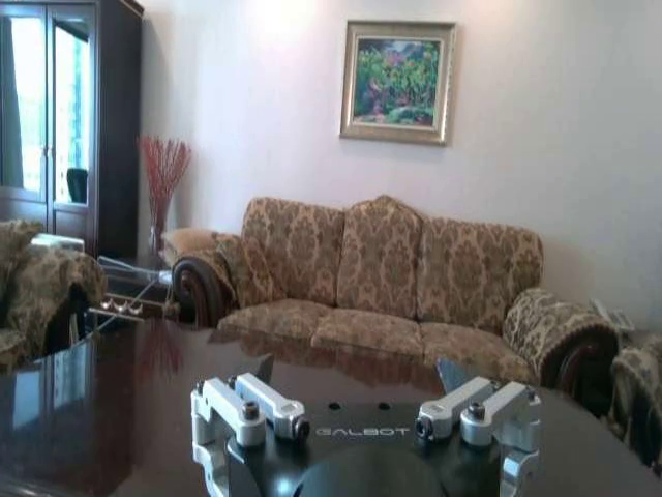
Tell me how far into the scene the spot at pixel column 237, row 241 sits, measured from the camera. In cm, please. 206.3 cm
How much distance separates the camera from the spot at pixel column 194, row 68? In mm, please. 2845 mm
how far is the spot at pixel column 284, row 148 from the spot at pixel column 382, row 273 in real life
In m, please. 1.126 m
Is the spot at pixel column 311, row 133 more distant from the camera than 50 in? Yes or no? yes
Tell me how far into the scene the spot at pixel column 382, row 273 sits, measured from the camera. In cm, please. 226.6 cm
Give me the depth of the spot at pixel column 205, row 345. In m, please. 1.273 m
